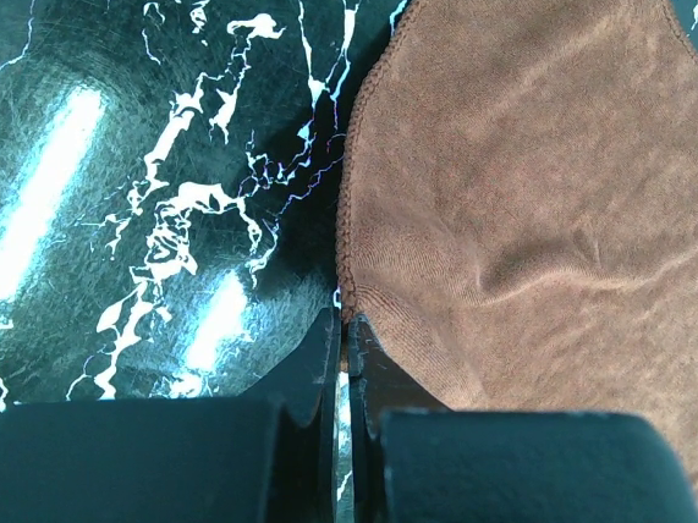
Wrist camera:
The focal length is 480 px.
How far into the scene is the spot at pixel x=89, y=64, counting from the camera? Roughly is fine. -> Around 19 centimeters
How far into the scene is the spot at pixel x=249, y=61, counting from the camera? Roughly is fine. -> Around 21 centimeters
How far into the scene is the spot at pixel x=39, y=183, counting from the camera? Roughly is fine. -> Around 19 centimeters
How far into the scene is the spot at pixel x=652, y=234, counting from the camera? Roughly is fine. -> Around 31 centimeters
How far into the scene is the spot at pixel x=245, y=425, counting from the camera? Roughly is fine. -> Around 4 centimeters
